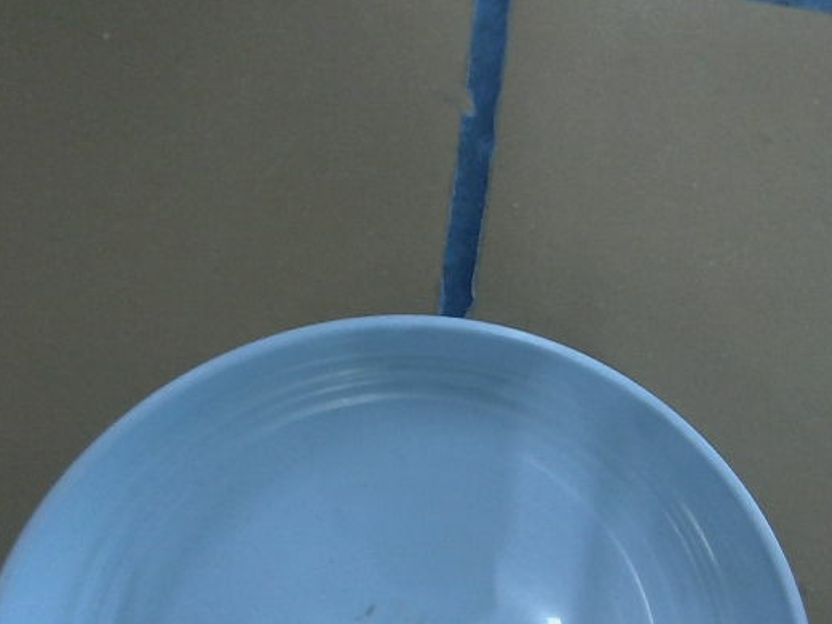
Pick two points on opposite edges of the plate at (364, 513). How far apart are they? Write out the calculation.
Actual span ≈ 17.0 cm
Opposite edges: (29, 522), (765, 522)
Apparent span = 765 − 29 = 736 px
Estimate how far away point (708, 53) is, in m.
0.202
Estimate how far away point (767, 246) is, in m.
0.204
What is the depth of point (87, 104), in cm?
19.1
